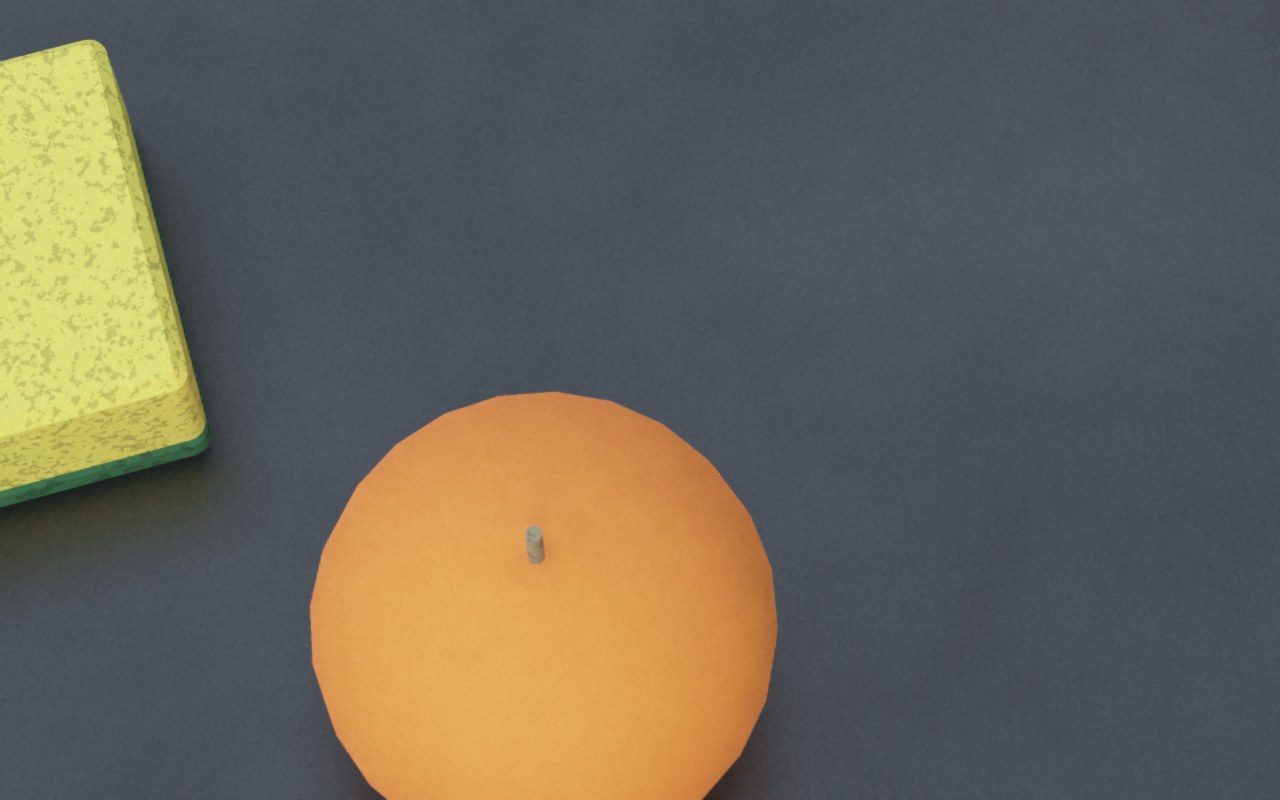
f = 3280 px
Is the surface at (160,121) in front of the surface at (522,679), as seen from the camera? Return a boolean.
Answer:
False
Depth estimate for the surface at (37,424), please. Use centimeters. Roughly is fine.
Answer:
52 centimeters.
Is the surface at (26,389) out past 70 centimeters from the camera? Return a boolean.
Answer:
False
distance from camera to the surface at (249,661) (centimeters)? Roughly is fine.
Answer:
54 centimeters.
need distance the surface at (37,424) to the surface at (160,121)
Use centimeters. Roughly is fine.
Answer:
8 centimeters.
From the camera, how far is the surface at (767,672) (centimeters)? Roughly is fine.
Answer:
50 centimeters.
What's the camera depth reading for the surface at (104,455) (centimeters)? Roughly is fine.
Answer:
54 centimeters.
